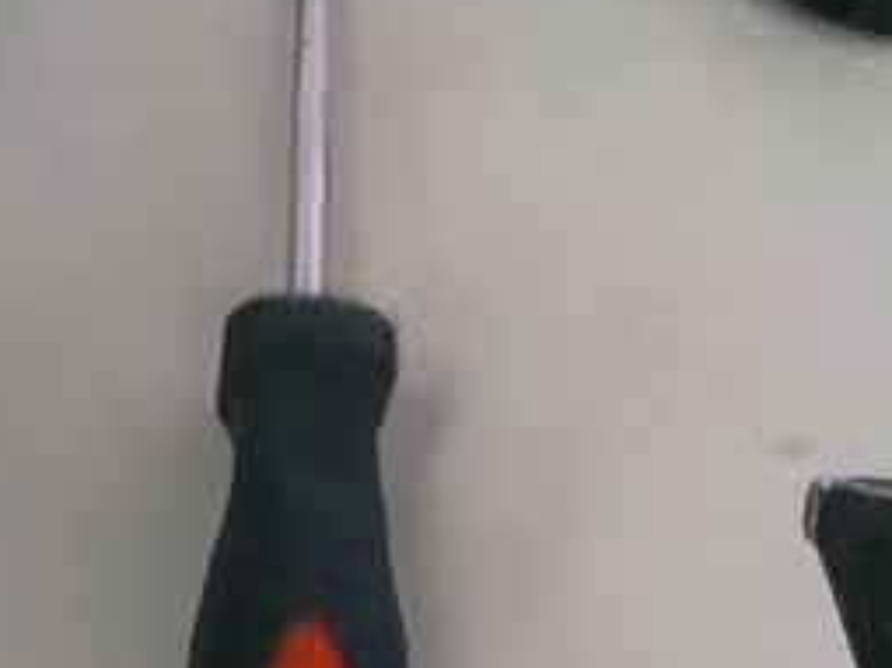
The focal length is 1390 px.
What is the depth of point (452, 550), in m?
0.170
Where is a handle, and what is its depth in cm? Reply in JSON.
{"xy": [313, 659], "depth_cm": 14.3}
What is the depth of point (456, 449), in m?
0.178
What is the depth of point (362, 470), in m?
0.159
